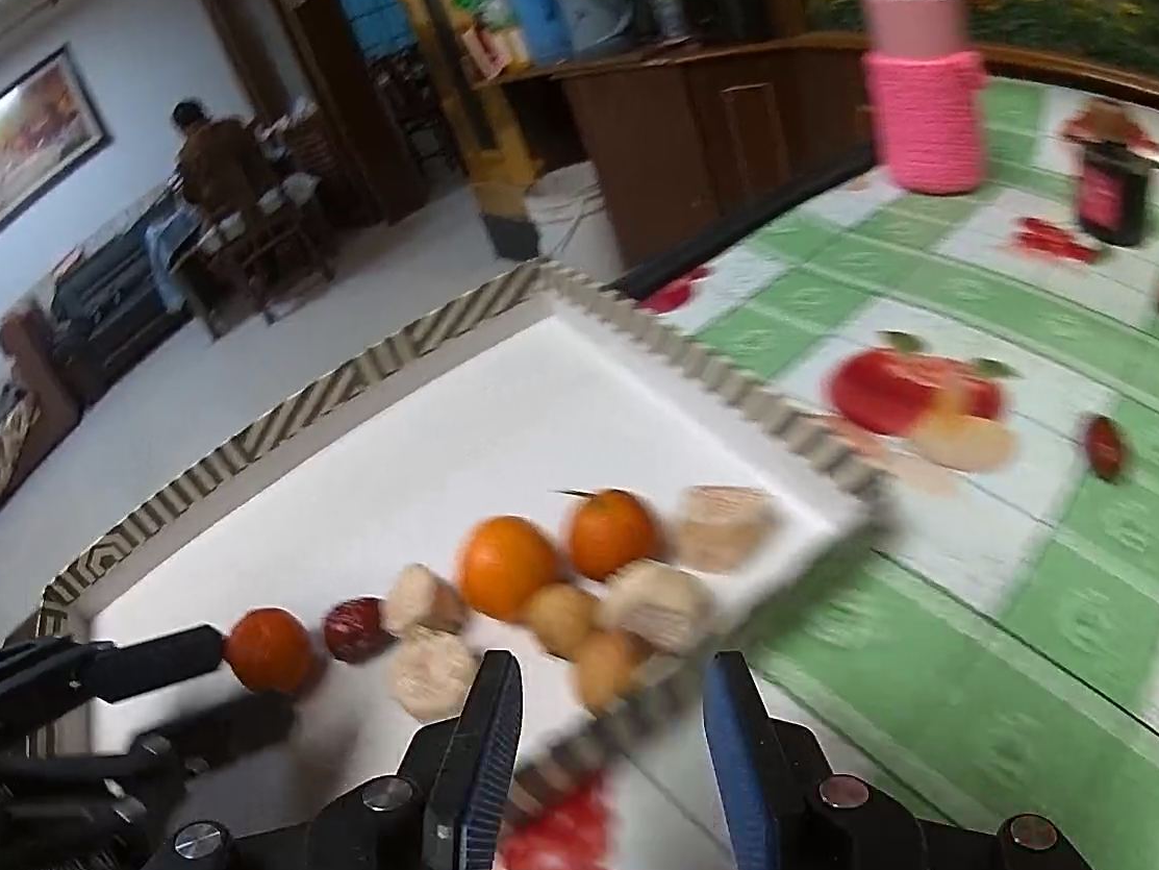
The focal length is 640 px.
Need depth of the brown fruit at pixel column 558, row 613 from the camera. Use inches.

about 7.6 inches

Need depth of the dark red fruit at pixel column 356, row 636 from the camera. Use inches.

about 8.4 inches

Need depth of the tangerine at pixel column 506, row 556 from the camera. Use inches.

about 7.9 inches

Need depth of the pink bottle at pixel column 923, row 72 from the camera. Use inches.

about 11.9 inches

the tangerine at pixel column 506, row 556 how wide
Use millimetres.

about 33 millimetres

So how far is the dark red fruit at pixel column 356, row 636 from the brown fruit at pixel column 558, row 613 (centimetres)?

about 7.8 centimetres

